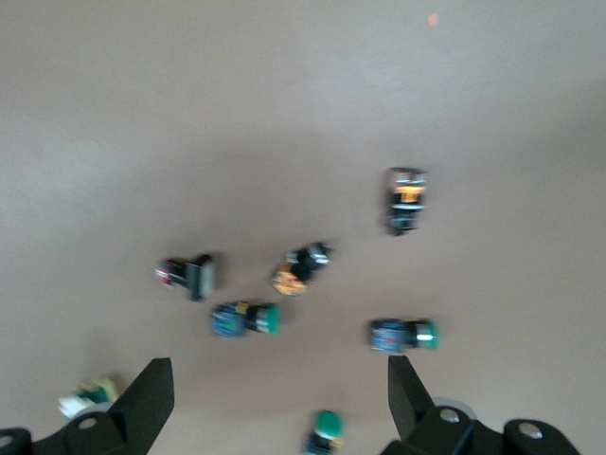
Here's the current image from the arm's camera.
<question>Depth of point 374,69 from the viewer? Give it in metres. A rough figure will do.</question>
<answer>About 0.39 m.</answer>
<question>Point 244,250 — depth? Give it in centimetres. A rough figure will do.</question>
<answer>About 45 cm.</answer>
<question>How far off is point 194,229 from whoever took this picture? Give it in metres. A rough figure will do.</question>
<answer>About 0.44 m.</answer>
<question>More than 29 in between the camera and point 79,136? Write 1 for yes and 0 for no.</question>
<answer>0</answer>
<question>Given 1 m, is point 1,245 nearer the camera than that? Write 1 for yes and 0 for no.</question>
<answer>1</answer>
